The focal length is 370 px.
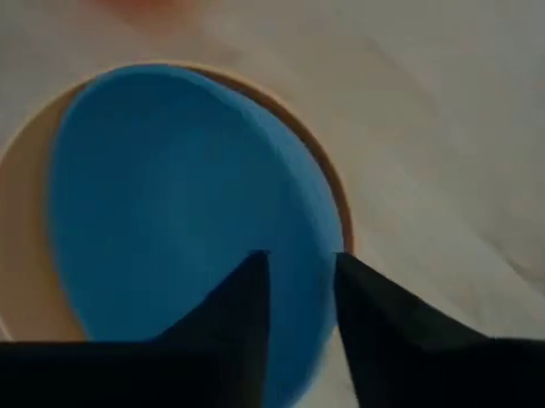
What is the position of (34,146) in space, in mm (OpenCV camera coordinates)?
(-103, -25, 156)

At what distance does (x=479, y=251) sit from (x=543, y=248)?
4.3 centimetres

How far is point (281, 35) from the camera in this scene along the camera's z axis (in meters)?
0.21

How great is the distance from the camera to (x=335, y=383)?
246 millimetres

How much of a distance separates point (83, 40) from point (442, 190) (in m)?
0.23

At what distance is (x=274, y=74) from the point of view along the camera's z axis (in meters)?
0.22

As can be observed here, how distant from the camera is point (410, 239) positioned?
236 millimetres

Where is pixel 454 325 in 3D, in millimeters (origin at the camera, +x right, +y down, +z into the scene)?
(31, 21, 63)

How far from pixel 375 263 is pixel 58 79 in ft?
0.72

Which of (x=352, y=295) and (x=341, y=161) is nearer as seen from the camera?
(x=352, y=295)

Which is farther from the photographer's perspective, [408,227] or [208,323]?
[408,227]

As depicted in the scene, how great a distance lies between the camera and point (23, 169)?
0.516 ft

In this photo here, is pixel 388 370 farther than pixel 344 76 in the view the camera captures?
No

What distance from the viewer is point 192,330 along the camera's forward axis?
6.2 centimetres

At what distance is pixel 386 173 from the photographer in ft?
0.75

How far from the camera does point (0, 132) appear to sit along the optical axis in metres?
0.21

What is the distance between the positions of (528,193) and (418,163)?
7.5cm

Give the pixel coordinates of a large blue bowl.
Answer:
[179, 204]

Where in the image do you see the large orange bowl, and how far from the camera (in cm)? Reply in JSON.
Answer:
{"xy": [15, 249], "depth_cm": 16.4}
